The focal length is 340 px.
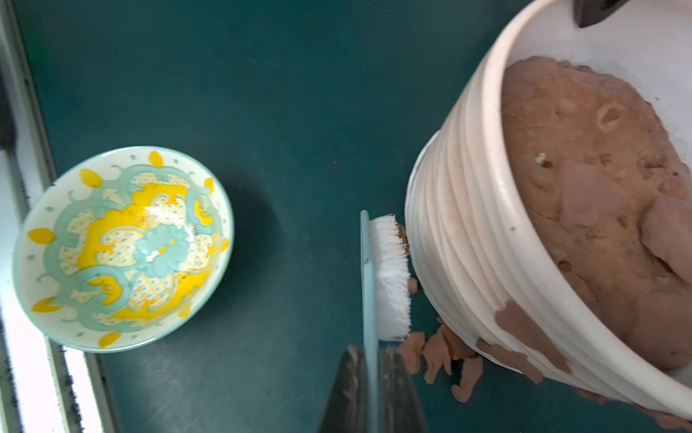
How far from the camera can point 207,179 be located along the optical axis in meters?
0.24

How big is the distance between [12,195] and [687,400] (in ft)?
1.37

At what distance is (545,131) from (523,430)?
22.0 cm

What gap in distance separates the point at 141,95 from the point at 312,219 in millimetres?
193

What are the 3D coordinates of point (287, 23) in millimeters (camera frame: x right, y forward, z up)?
(-63, 354, 198)

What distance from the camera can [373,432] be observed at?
0.07 metres

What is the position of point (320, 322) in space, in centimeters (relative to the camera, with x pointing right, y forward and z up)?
(-1.9, 27.9, -7.7)

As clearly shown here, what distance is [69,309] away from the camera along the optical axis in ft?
0.71

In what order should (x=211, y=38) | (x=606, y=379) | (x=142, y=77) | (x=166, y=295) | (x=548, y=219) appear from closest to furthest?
(x=606, y=379) → (x=548, y=219) → (x=166, y=295) → (x=142, y=77) → (x=211, y=38)

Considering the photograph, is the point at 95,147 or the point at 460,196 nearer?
the point at 460,196

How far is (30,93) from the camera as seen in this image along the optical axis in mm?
299

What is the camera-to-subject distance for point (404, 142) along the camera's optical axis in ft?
1.09

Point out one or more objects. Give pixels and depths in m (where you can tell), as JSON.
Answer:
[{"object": "pot", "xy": [450, 220], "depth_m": 0.176}, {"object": "stuck mud", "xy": [521, 327], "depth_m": 0.152}, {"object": "brush", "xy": [390, 273]}]

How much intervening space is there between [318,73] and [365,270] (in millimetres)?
282

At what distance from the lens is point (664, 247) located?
7.41 inches

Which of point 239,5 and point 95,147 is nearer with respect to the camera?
point 95,147

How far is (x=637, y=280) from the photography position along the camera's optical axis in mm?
186

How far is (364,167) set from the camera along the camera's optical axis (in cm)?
32.0
